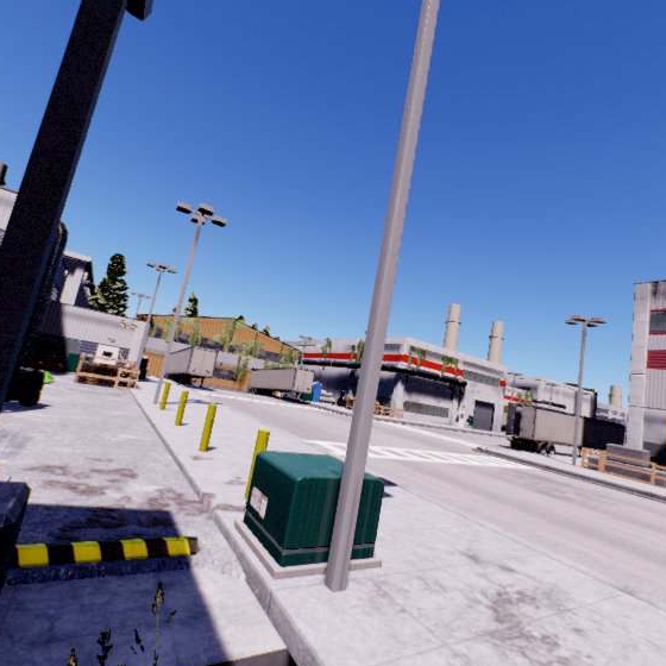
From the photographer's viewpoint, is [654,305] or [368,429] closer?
[368,429]

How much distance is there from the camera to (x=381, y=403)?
53.7 meters

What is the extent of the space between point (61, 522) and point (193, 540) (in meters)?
1.78

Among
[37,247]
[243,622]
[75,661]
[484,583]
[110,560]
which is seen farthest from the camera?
[484,583]

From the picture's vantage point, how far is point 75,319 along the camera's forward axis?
30.5m

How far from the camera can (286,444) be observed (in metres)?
13.3

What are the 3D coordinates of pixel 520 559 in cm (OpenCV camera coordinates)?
(300, 363, 598)

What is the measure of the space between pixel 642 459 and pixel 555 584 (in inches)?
880

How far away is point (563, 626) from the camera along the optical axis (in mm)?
4163

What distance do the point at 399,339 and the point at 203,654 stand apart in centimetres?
5080

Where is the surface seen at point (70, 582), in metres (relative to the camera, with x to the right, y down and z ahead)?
(-2.66, 2.54, 3.97)

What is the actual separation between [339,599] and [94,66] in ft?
17.9

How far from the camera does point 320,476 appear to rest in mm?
4598

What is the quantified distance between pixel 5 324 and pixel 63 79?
1.98 metres

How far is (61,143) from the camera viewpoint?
307 cm

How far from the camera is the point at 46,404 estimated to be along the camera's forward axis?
1385cm

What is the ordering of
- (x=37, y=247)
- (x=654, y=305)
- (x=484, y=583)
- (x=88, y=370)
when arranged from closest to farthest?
(x=37, y=247) → (x=484, y=583) → (x=88, y=370) → (x=654, y=305)

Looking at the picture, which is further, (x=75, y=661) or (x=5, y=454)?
(x=5, y=454)

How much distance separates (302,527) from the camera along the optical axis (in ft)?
14.6

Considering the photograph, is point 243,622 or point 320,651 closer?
point 320,651

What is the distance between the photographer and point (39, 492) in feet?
19.3

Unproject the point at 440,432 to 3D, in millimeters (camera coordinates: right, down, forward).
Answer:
(11323, 10417, 39419)

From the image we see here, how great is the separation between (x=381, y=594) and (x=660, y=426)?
33.3 metres
